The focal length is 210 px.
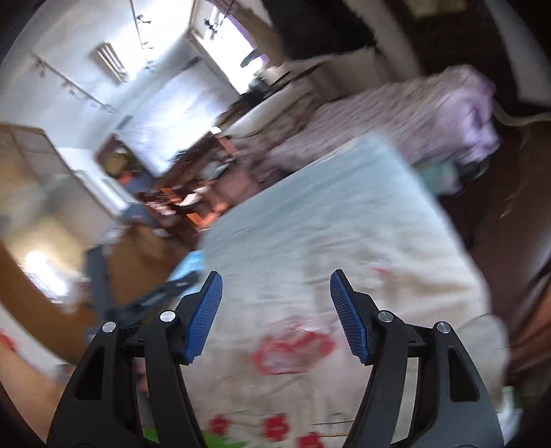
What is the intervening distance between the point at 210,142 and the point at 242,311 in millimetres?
2072

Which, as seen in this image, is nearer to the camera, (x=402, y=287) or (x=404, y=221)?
(x=402, y=287)

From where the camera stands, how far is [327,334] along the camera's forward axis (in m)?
0.168

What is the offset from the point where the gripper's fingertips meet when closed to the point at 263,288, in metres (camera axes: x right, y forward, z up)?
(-0.018, 0.135, -0.053)

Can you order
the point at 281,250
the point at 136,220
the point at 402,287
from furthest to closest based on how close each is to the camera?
the point at 136,220 > the point at 281,250 > the point at 402,287

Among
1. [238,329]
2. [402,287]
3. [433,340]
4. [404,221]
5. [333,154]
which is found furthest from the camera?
[333,154]

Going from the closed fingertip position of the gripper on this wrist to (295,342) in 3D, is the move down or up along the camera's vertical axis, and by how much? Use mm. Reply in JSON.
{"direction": "down", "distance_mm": 84}

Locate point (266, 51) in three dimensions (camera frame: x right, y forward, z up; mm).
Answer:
(-86, 1337, 1380)

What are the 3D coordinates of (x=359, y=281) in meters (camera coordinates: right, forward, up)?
(0.080, 0.187, -0.059)

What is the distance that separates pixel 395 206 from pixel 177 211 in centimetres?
148.4

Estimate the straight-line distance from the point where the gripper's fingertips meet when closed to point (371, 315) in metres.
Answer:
0.067

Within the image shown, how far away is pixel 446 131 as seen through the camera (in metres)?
0.365

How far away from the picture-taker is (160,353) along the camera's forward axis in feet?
0.172

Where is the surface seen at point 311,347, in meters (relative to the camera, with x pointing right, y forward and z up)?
(0.032, 0.169, -0.117)

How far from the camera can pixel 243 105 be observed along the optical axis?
3.309 metres

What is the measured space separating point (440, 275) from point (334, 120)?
50.11 inches

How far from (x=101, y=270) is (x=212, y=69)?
391.5 cm

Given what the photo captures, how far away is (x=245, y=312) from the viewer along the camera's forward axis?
0.255 meters

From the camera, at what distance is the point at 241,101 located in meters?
3.218

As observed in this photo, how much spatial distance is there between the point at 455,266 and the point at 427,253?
0.103ft

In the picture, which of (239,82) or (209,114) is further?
(209,114)

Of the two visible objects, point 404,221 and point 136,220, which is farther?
point 136,220

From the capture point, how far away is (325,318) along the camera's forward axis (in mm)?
182

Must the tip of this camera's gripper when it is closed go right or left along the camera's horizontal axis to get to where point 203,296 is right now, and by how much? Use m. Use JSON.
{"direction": "left", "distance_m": 0.035}

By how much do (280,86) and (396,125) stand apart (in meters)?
1.636

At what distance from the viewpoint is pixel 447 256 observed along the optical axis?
0.142m

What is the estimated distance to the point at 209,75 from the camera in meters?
2.936
